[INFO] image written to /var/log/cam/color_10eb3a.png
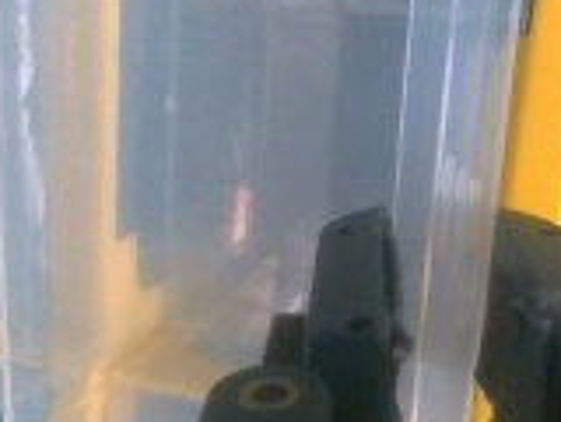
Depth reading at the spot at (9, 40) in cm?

around 14.1cm

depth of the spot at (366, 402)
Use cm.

around 7.9cm

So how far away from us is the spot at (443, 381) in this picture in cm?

around 9.5cm

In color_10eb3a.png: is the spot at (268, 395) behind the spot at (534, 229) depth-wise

no

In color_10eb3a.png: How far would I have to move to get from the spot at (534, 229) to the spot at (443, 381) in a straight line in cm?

around 2.6cm

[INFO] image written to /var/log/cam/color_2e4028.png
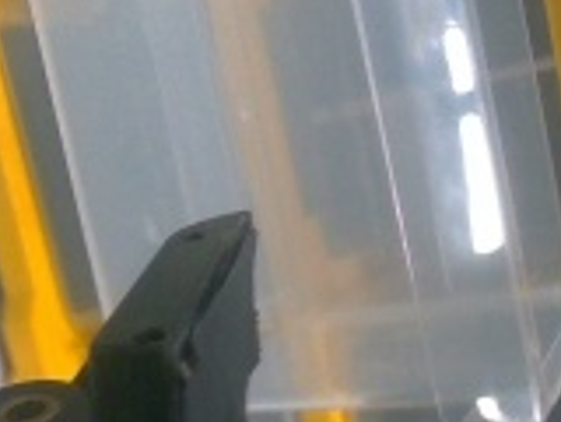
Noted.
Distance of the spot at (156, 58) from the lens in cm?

around 22.0cm

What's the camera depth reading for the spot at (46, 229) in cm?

around 26.3cm

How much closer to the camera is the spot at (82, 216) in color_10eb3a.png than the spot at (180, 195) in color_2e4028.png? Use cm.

5.5cm

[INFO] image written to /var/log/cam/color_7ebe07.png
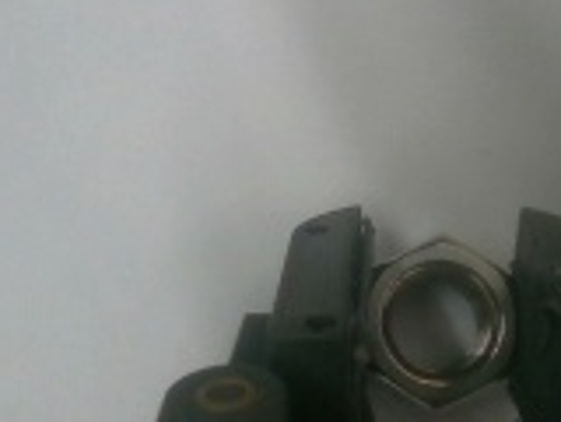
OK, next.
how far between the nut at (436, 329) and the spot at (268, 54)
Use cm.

around 5.2cm

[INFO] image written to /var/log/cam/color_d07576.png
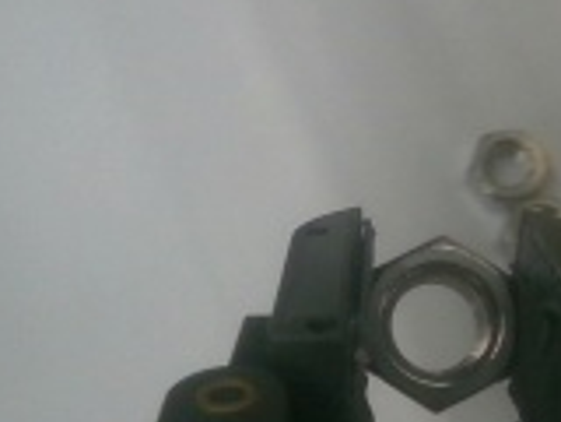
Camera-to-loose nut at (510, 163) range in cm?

around 22.2cm

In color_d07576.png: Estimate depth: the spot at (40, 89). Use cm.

around 25.0cm

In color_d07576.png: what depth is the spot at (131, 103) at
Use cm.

around 24.5cm

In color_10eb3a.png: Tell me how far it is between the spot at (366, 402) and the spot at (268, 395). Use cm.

around 1.1cm

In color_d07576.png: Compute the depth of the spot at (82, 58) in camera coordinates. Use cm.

around 25.2cm

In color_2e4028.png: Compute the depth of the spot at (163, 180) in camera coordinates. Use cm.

around 22.5cm

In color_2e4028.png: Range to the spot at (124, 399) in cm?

around 7.5cm

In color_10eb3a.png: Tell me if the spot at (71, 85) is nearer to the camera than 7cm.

no

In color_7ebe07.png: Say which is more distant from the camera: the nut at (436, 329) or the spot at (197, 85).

the spot at (197, 85)

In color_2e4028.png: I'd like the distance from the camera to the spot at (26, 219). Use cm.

around 26.0cm

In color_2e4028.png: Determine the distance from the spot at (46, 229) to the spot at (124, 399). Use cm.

around 19.8cm

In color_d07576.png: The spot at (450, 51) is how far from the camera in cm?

around 23.7cm

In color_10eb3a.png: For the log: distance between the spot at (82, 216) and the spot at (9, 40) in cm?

around 4.1cm

